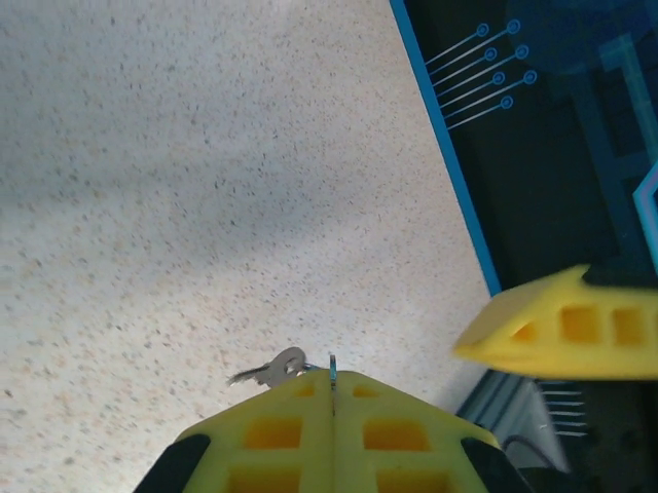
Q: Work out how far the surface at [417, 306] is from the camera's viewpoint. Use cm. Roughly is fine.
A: It's about 47 cm away.
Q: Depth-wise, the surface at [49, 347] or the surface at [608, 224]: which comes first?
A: It looks like the surface at [49, 347] is nearer.
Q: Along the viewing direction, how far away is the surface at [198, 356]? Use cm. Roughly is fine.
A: Maybe 28 cm.
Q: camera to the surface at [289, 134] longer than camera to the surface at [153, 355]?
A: Yep
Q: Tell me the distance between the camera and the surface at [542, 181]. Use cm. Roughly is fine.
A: Roughly 58 cm from the viewpoint.
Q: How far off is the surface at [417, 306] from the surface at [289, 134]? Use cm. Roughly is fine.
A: 24 cm
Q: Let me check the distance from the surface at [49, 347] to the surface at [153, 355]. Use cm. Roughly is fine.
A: 6 cm or so.
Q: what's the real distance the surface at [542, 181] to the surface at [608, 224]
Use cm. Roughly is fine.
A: I'd say 10 cm.
